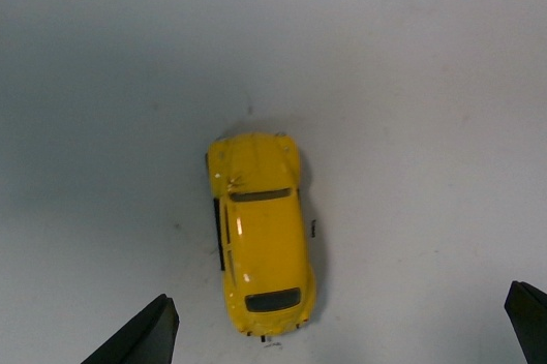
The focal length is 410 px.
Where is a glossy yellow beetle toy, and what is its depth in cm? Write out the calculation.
Pixel: (252, 167)
Opposite edges: (249, 134), (276, 334)
Span in the image = √((276 - 249)² + (334 - 134)²) = 202 px
Real span ≈ 9.9 cm
Distance from the camera = focal length · real span / span in the image = 410 · 9.9 / 202 = 20.1 cm
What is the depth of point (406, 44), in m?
0.271
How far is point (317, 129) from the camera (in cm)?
25.0
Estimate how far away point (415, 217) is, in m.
0.253
